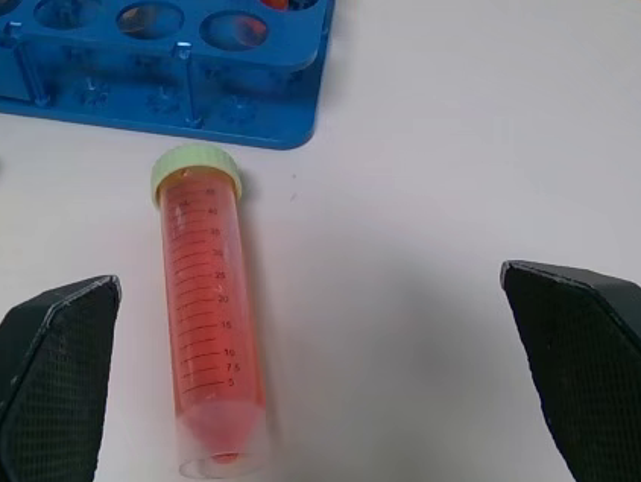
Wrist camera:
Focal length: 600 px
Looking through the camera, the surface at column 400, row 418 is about 19.9 centimetres away.
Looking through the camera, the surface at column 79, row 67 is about 26.5 centimetres away.
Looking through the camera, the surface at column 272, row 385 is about 20.2 centimetres away.
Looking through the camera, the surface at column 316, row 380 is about 20.5 centimetres away.
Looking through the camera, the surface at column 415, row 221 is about 25.4 centimetres away.
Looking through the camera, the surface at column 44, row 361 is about 6.8 centimetres away.
